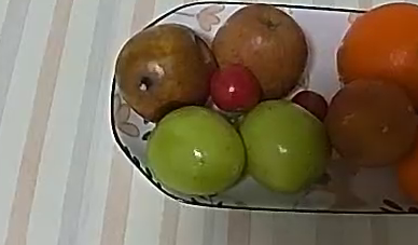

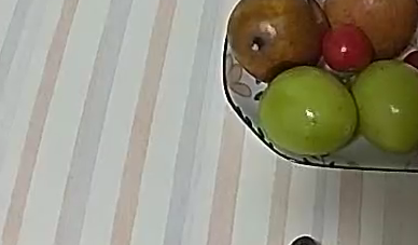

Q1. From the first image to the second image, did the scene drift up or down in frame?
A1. up

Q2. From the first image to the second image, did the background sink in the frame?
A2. no

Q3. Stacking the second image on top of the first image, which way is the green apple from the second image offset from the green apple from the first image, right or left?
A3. right

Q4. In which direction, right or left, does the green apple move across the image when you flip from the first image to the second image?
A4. right

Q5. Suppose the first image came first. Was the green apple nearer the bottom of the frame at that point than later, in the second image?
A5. yes

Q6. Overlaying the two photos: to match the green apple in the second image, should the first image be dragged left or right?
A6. right

